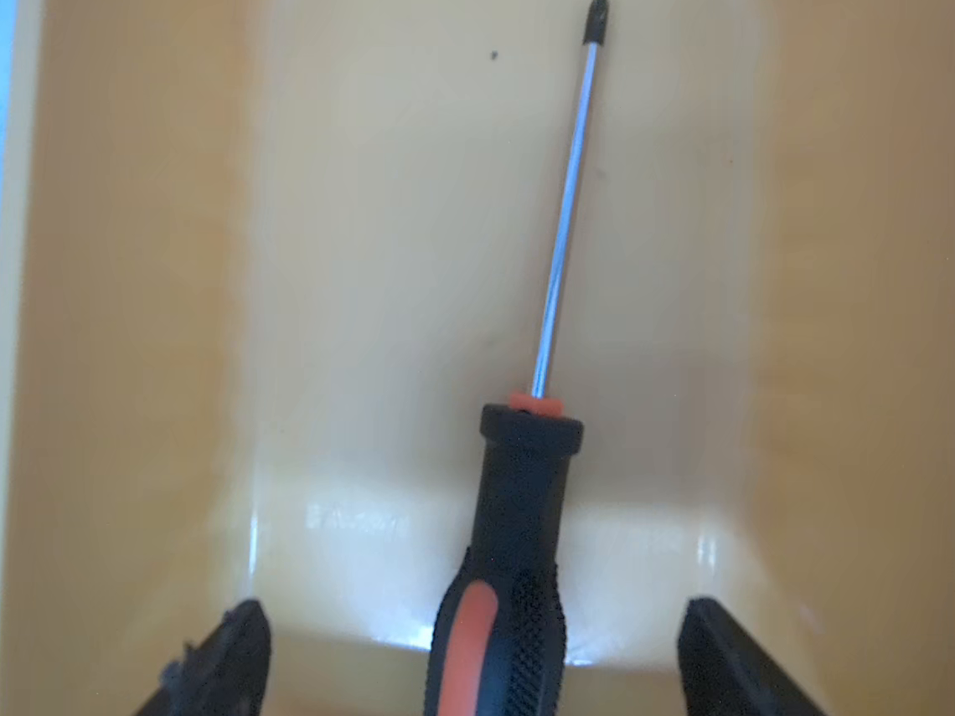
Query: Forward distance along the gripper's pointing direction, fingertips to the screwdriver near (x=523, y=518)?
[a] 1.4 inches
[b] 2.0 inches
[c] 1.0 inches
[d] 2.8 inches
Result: a
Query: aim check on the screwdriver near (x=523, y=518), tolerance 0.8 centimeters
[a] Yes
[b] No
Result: b
